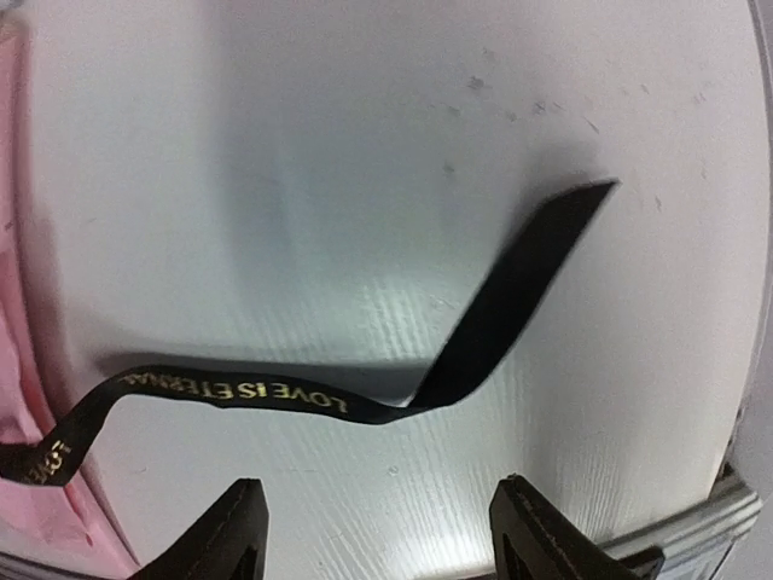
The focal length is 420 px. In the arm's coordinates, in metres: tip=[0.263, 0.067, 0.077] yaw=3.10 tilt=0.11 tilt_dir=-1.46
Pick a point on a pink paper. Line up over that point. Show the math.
Pink paper: at (65, 518)
Going straight down, the gripper lands at: (386, 343)
Gap right in the picture ~ -0.220 m
Gap up in the picture ~ -0.136 m
Picture right, in the arm's axes = (cos(yaw), sin(yaw)) = (cos(3.10), sin(3.10)) = (-0.999, 0.042)
Picture up, in the arm's axes = (-sin(yaw), cos(yaw)) = (-0.042, -0.999)
Move = gap right * picture right + gap up * picture up = -0.220 * (-0.999, 0.042) + (-0.136) * (-0.042, -0.999) = (0.225, 0.127) m
Target = tip + move = (0.263, 0.067) + (0.225, 0.127) = (0.488, 0.194) m
Length of the move = sqrt(0.225**2 + 0.127**2) = 0.258 m
Lined up before the move (within 0.02 m)? 0.258 >= 0.02, so no
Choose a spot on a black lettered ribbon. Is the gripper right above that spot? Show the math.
Black lettered ribbon: at (522, 274)
Going straight down, the gripper lands at: (386, 343)
Gap right in the picture ~ 0.055 m
Gap up in the picture ~ 0.031 m
Picture right, in the arm's axes = (cos(yaw), sin(yaw)) = (cos(3.10), sin(3.10)) = (-0.999, 0.042)
Picture up, in the arm's axes = (-sin(yaw), cos(yaw)) = (-0.042, -0.999)
Move = gap right * picture right + gap up * picture up = 0.055 * (-0.999, 0.042) + 0.031 * (-0.042, -0.999) = (-0.056, -0.029) m
Target = tip + move = (0.263, 0.067) + (-0.056, -0.029) = (0.207, 0.038) m
Length of the move = sqrt((-0.056)**2 + (-0.029)**2) = 0.063 m
Lined up (within 0.02 m)? 0.063 >= 0.02, so no
